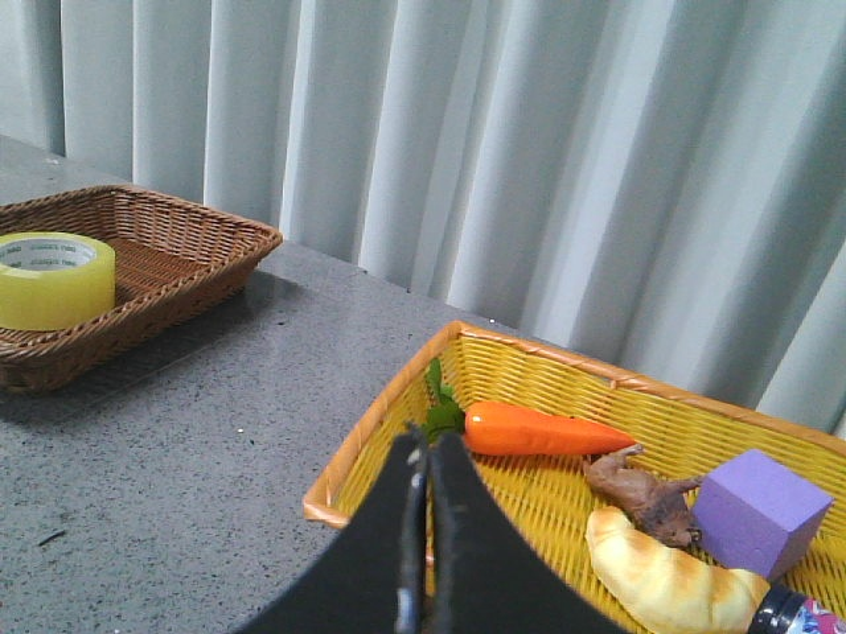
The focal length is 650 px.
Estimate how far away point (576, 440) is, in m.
0.506
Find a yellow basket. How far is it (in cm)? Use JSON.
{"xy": [689, 432], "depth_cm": 53.0}
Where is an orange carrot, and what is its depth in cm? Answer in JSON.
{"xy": [497, 428], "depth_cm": 49.5}
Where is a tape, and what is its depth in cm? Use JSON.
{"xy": [57, 276], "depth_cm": 53.7}
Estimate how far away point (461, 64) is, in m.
0.735
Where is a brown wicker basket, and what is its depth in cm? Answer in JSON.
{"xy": [187, 254], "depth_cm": 73.4}
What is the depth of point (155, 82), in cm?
90.2
